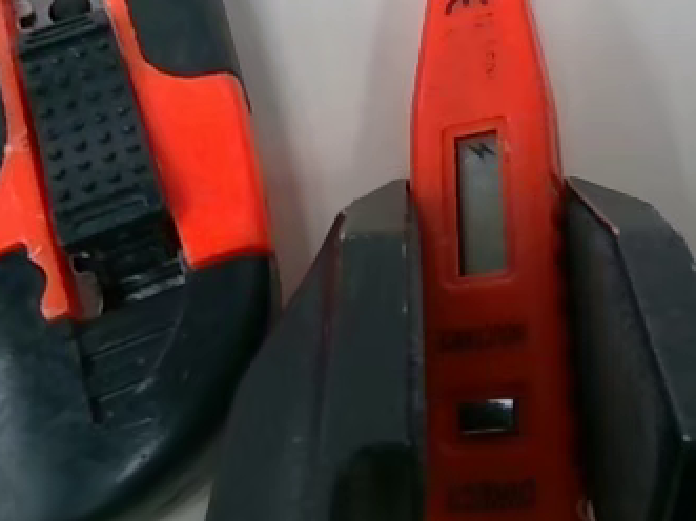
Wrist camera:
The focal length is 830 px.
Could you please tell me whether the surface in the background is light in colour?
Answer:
Yes, it is.
I want to know how far point 615,404 is from the camera. (in inches) Just the number.
Answer:
2.8
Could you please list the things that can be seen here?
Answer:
A red voltage tester between two dark gripper fingers, and an orange and black utility knife on a pale surface.
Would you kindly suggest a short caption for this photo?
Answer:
Gripper closing around a voltage tester
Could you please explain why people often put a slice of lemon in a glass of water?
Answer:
It adds a fresh, slightly sour flavour to the water.
